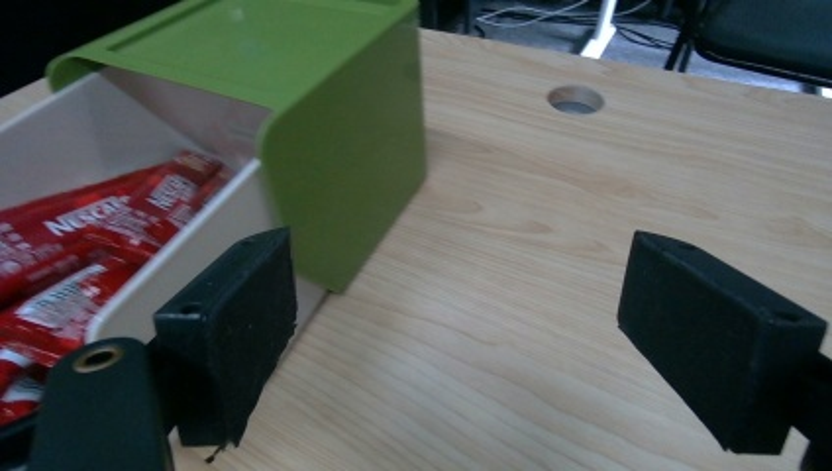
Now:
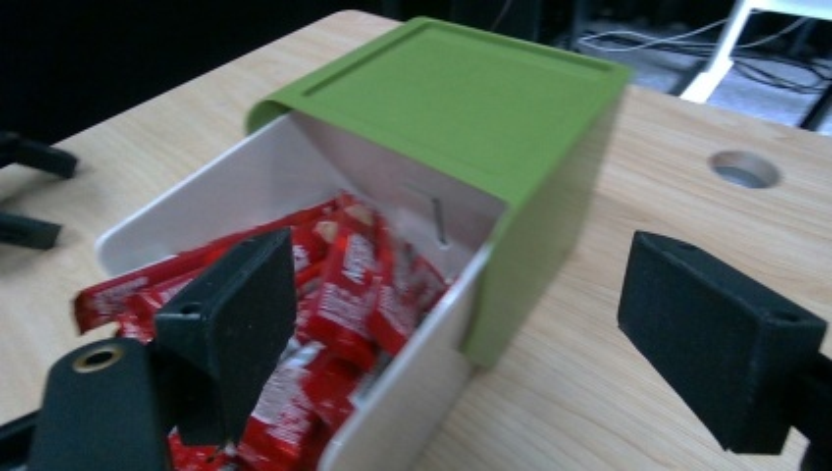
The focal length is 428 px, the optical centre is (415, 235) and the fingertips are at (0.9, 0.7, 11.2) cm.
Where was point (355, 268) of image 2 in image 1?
[164, 198]
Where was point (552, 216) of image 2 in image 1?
[353, 135]
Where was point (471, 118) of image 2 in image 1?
[265, 53]
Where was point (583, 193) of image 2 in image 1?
[415, 129]
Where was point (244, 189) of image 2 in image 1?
[63, 148]
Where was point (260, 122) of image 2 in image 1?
[67, 79]
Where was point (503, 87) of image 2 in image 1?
[303, 26]
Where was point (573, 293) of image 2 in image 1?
[420, 219]
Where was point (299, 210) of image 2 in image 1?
[137, 169]
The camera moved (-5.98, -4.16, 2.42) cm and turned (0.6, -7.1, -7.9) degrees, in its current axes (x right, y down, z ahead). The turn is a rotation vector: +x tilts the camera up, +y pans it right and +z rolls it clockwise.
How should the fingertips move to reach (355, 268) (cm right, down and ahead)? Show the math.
Same point in image 1: (164, 198)
Lens distortion: small
Corrected for the turn = (164, 198) rotated by (-0.6, 7.1, 7.9) degrees = (237, 176)
Disparity in x = 237 - 355 = -118 px
Pixels from centre = 237 - 415 = -178 px
Depth = (focal length * move right - pixels from centre * move ahead) / disparity = (428 * (-5.98) - (-178) * 2.42) / (-118) = (-2559.44 - (-430.76)) / (-118) = -2128.68 / (-118) = 18.0 cm
Right of the camera = (x - centre x) * depth / focal length = (355 - 415) * 18.0 / 428 = -2.5 cm
Down from the camera = (y - centre y) * depth / focal length = (268 - 235) * 18.0 / 428 = 1.4 cm
Offset = (right, down, depth) - fingertips = (-2.5, 1.4, 18.0) - (0.9, 0.7, 11.2) = (-3.4, 0.7, 6.8) cm
Is that point where the fingertips would close? no
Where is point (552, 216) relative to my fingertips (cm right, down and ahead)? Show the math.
Same point in image 1: (353, 135)
Lens distortion: small
Corrected for the turn = (353, 135) rotated by (-0.6, 7.1, 7.9) degrees = (420, 137)
Disparity in x = 420 - 552 = -132 px
Pixels from centre = 420 - 415 = 5 px
Depth = (focal length * move right - pixels from centre * move ahead) / disparity = (428 * (-5.98) - 5 * 2.42) / (-132) = (-2559.44 - 12.1) / (-132) = -2571.54 / (-132) = 19.5 cm
Right of the camera = (x - centre x) * depth / focal length = (552 - 415) * 19.5 / 428 = 6.2 cm
Down from the camera = (y - centre y) * depth / focal length = (216 - 235) * 19.5 / 428 = -0.9 cm
Offset = (right, down, depth) - fingertips = (6.2, -0.9, 19.5) - (0.9, 0.7, 11.2) = (5.3, -1.6, 8.3) cm
Is that point where the fingertips would close? no
